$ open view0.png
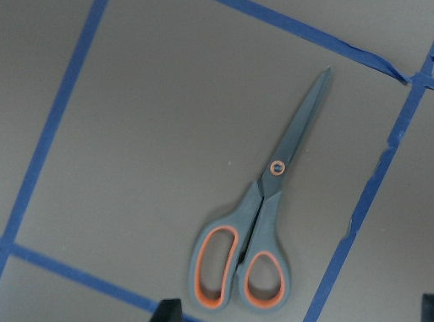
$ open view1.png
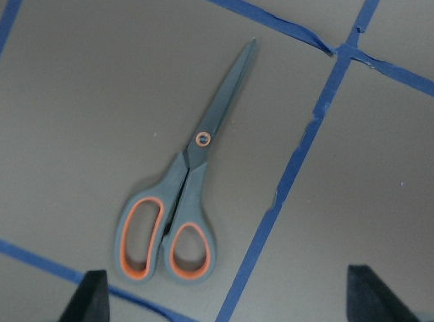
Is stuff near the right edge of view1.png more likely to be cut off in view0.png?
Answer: yes
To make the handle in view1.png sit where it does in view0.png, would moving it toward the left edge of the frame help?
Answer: no
